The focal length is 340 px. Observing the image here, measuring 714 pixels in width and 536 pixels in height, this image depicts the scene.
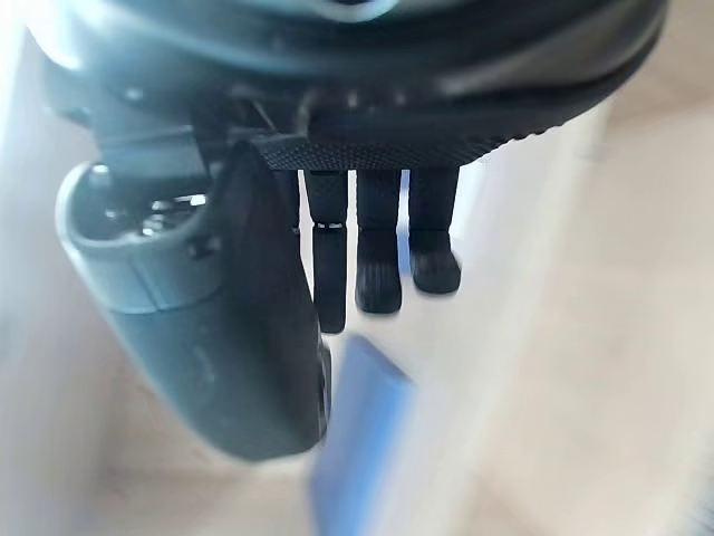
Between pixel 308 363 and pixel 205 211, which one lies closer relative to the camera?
pixel 205 211

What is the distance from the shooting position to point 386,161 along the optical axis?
0.250 ft

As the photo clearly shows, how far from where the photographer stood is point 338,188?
0.127 meters

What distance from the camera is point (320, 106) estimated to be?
1.94 inches

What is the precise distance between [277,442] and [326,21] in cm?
7.0

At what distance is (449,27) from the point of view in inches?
1.67

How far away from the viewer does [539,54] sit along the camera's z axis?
0.046m

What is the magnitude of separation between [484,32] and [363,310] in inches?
4.13

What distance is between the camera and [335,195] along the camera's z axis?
0.129 metres

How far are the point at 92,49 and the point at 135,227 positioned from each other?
0.82 inches

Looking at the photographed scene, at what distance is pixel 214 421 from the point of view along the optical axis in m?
0.058

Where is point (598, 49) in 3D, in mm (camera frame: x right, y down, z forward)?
(34, -32, 48)

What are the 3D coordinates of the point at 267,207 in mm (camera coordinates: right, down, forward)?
(-16, -11, 56)

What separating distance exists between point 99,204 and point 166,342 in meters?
0.020

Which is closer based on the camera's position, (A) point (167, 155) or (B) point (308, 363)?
(A) point (167, 155)

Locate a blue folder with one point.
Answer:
(358, 446)

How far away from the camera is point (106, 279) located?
43mm
